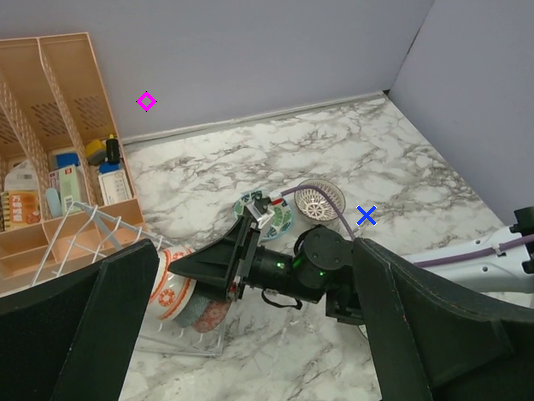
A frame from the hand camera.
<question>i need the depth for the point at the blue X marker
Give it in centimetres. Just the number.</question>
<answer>79.4</answer>
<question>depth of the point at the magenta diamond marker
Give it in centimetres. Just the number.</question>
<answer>78.0</answer>
